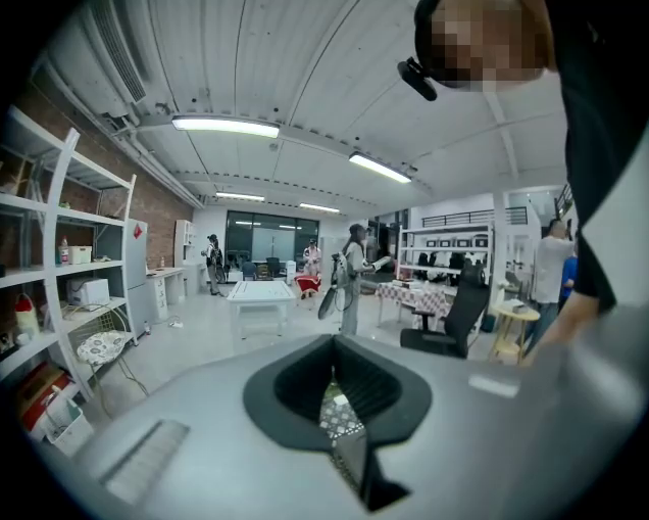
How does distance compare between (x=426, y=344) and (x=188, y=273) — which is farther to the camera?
(x=188, y=273)

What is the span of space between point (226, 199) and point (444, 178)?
589.4 centimetres

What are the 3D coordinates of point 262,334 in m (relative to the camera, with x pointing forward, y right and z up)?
(1.988, -0.879, -1.059)

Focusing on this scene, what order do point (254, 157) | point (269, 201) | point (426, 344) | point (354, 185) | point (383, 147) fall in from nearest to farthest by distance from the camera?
point (426, 344)
point (383, 147)
point (254, 157)
point (354, 185)
point (269, 201)

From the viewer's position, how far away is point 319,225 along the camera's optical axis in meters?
5.13

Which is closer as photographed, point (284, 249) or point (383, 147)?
point (383, 147)

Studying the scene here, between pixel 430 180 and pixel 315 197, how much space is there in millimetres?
2760

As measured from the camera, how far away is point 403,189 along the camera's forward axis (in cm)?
324.3

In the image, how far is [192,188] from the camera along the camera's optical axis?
132.32 inches

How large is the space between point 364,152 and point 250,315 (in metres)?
2.78

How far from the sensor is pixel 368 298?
4.00 metres

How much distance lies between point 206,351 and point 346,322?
1.77m

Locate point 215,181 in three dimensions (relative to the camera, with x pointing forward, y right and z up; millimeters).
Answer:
(2899, -2504, 1798)

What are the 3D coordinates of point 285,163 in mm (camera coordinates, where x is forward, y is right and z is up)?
(2628, -761, 1839)

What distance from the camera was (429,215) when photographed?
680.4cm

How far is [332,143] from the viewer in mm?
1903

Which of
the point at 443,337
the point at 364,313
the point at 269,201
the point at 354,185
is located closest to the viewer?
the point at 443,337

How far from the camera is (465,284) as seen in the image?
3.465 feet

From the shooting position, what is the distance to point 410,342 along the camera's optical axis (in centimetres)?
111.2

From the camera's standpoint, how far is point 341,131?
1.73 m

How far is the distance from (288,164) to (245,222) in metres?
2.69

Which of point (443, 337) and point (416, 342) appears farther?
point (416, 342)

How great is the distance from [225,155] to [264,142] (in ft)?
2.97
